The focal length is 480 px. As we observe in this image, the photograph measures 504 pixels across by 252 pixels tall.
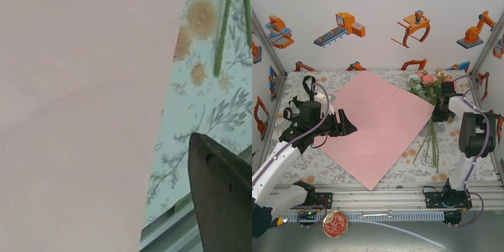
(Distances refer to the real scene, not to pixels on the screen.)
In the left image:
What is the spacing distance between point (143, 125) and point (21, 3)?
0.502 feet

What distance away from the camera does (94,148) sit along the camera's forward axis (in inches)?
15.28

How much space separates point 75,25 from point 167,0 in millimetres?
105

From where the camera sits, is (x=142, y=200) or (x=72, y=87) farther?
(x=142, y=200)

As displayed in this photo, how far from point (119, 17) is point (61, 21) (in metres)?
0.06

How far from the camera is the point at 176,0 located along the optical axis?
0.43m

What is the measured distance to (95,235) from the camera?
396 mm

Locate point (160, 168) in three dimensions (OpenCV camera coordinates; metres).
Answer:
(0.030, 0.038, 0.438)

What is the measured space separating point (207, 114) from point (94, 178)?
0.474 ft

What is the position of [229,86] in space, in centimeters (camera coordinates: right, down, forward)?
(10.5, -4.1, 49.2)

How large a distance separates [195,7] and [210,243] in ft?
1.18

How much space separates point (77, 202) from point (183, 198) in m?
0.12

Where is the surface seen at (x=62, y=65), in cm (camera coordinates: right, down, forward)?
(-4.9, -4.7, 36.3)

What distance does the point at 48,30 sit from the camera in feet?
1.15

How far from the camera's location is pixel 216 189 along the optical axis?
117mm

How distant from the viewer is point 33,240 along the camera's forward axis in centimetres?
35.9

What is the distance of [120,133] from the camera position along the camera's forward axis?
40.5 cm

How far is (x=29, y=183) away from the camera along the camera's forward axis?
13.90 inches

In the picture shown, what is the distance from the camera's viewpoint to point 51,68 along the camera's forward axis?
35.6 centimetres
